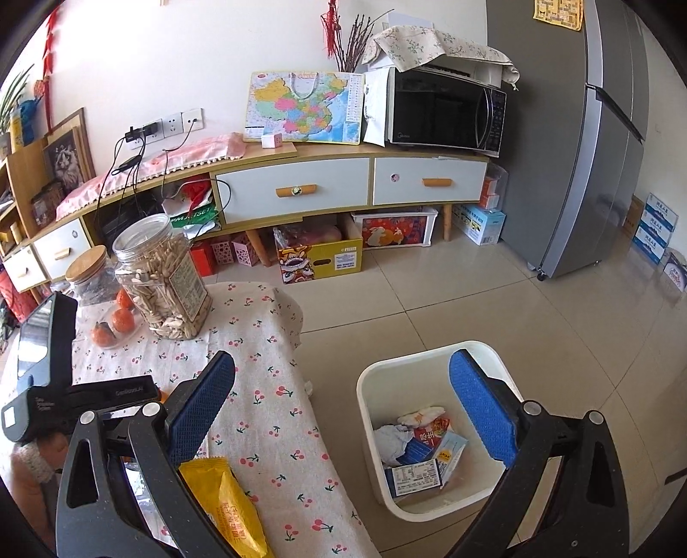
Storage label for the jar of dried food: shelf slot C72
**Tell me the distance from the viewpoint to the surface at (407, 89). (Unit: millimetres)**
594mm

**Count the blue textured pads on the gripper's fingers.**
Two pads

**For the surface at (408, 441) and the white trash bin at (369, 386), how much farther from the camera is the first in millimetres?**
71mm

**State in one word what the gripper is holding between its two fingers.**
Nothing

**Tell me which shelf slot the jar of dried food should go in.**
The jar of dried food should go in shelf slot C72.

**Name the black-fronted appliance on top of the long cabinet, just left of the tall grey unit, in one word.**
Microwave

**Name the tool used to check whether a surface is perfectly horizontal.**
A spirit level

